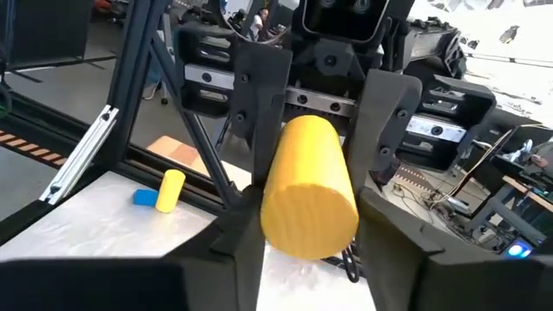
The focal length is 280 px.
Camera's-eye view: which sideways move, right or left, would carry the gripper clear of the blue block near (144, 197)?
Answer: right
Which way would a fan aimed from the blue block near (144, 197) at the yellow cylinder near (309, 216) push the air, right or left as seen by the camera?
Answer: right
